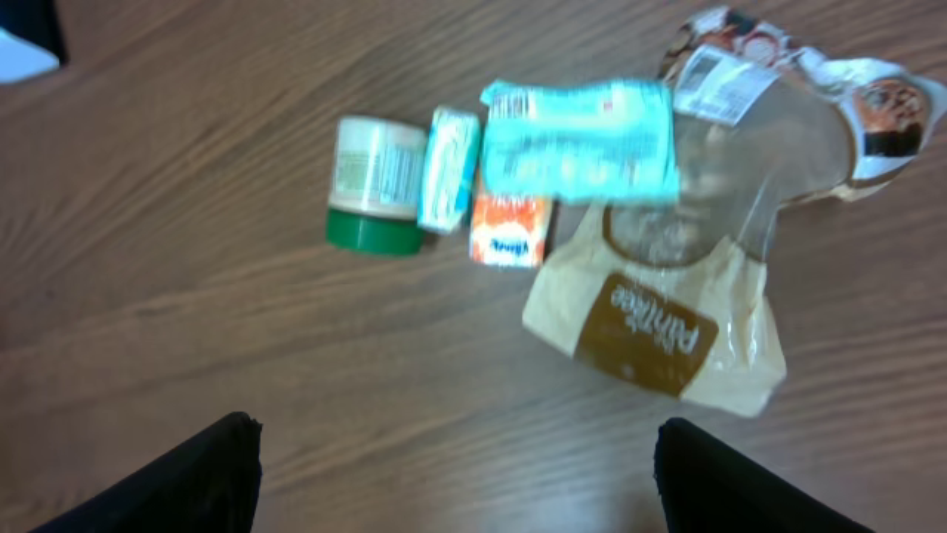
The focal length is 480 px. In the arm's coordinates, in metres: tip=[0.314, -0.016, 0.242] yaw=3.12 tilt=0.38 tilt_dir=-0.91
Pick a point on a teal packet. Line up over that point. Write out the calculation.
Teal packet: pixel (577, 141)
Where the gripper would land: (555, 273)
Offset right in the picture ~ 0.012 m
Offset up in the picture ~ 0.081 m
Picture right, in the arm's axes = (cos(yaw), sin(yaw)) = (cos(3.12), sin(3.12)) = (-1.000, 0.022)
Picture up, in the arm's axes = (-sin(yaw), cos(yaw)) = (-0.022, -1.000)
Move = offset right * picture right + offset up * picture up = 0.012 * (-1.000, 0.022) + 0.081 * (-0.022, -1.000) = (-0.014, -0.081) m
New position = tip + move = (0.314, -0.016) + (-0.014, -0.081) = (0.300, -0.097) m
Distance to move = sqrt((-0.014)**2 + (-0.081)**2) = 0.082 m
Lined up before the move (within 0.02 m)? 0.082 >= 0.02, so no
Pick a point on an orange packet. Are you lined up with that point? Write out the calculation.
Orange packet: pixel (511, 216)
Where the gripper would land: (555, 273)
Offset right in the picture ~ -0.030 m
Offset up in the picture ~ 0.035 m
Picture right, in the arm's axes = (cos(yaw), sin(yaw)) = (cos(3.12), sin(3.12)) = (-1.000, 0.022)
Picture up, in the arm's axes = (-sin(yaw), cos(yaw)) = (-0.022, -1.000)
Move = offset right * picture right + offset up * picture up = -0.030 * (-1.000, 0.022) + 0.035 * (-0.022, -1.000) = (0.029, -0.036) m
New position = tip + move = (0.314, -0.016) + (0.029, -0.036) = (0.343, -0.052) m
Distance to move = sqrt(0.029**2 + (-0.036)**2) = 0.046 m
Lined up (within 0.02 m)? 0.046 >= 0.02, so no
